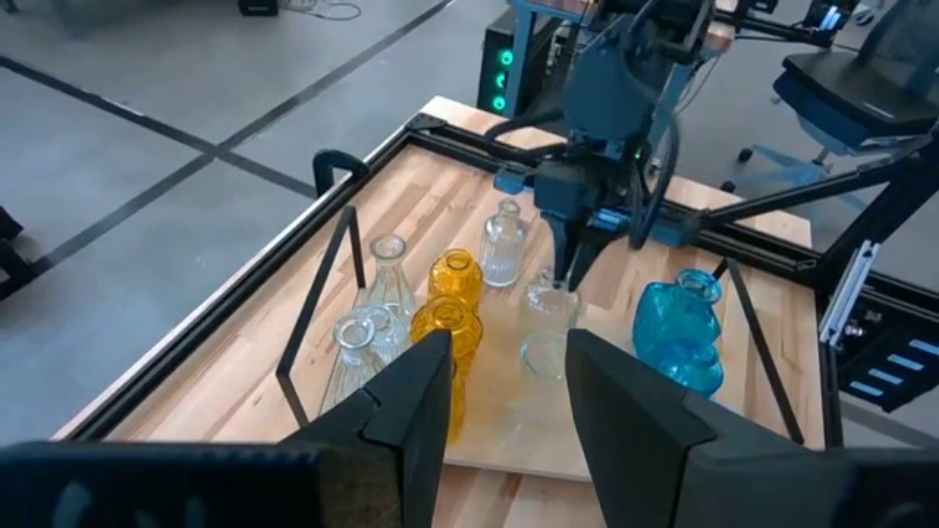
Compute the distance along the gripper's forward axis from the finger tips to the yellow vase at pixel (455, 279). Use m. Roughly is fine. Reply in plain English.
Depth-wise, along the approach, the yellow vase at pixel (455, 279) lies in front of the fingers by 0.38 meters.

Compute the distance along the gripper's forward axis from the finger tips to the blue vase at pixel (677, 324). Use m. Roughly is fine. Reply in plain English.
Depth-wise, along the approach, the blue vase at pixel (677, 324) lies in front of the fingers by 0.35 meters.

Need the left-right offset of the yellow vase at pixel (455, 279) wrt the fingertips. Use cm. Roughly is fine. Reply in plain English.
The lateral move that lines the hand up with the yellow vase at pixel (455, 279) is 3 centimeters left.

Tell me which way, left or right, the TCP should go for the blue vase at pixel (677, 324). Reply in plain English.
With respect to the fingers, the blue vase at pixel (677, 324) is located on the right.

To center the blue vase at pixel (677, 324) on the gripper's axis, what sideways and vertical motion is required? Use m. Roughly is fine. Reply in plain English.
Aligning the claw with the blue vase at pixel (677, 324) in the end effector's frame takes 0.20 meters right and 0.17 meters down.

